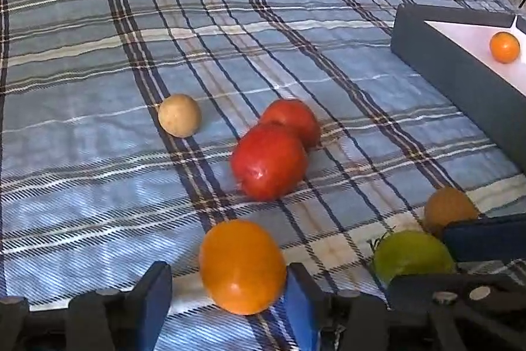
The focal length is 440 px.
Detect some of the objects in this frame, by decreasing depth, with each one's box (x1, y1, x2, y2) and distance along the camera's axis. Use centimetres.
1. beige round fruit: [158, 94, 201, 138]; 22.7 cm
2. red tomato: [259, 99, 321, 149]; 21.5 cm
3. red tomato: [230, 124, 308, 202]; 19.0 cm
4. brown round fruit: [423, 187, 480, 236]; 18.3 cm
5. green fruit: [373, 231, 456, 283]; 16.2 cm

